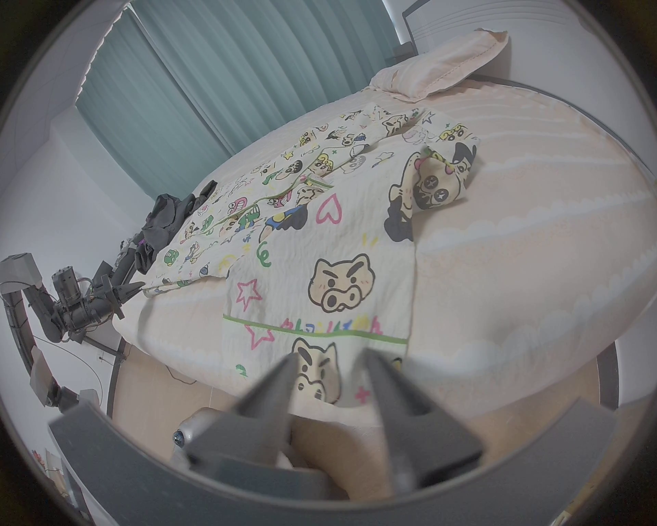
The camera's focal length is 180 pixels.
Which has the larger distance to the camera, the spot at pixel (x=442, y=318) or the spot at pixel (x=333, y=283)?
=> spot at pixel (x=333, y=283)
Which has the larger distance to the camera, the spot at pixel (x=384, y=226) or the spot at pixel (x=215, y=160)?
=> spot at pixel (x=215, y=160)
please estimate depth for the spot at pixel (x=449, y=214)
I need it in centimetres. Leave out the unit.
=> 11.6
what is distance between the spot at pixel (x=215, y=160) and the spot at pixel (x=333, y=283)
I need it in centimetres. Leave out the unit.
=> 210.9
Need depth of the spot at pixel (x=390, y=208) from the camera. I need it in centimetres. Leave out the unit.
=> 11.2
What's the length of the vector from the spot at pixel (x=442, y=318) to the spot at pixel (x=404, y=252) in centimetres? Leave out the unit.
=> 4.6
